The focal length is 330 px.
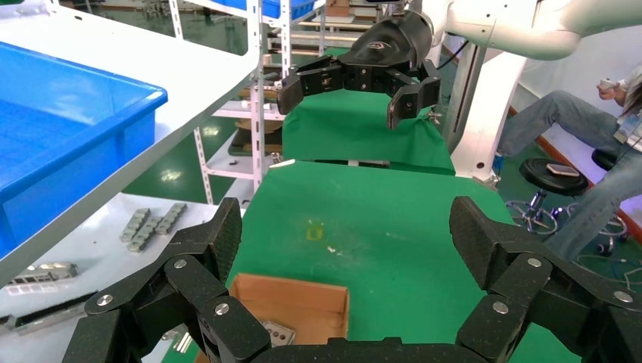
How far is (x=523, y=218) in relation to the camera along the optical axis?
2.212 metres

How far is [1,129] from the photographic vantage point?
14.23 inches

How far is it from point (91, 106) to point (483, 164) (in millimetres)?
2129

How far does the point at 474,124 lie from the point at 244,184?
56.79 inches

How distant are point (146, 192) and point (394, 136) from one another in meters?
1.702

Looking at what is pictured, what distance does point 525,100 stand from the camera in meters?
3.957

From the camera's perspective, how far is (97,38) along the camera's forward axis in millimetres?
683

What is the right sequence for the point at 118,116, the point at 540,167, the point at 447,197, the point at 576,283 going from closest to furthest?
the point at 576,283, the point at 118,116, the point at 447,197, the point at 540,167

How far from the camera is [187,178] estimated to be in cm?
236.0

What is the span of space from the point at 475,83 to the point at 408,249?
1.525 m

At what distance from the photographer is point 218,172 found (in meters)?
1.775

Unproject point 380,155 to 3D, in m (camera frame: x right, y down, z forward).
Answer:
(0.267, -0.138, 1.504)

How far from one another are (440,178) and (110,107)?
2.573ft

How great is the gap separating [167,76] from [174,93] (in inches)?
3.09

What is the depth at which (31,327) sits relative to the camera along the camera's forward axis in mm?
584

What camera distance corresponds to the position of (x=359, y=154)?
4.956 ft

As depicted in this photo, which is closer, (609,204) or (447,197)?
(447,197)

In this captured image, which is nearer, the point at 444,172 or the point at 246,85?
the point at 246,85

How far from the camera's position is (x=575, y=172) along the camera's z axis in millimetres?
2014

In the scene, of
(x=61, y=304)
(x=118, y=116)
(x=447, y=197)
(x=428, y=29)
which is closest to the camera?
(x=118, y=116)

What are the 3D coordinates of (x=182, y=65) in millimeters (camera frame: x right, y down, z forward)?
(-282, -244, 664)

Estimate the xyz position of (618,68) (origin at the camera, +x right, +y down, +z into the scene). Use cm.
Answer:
(226.3, -89.7, 249.7)
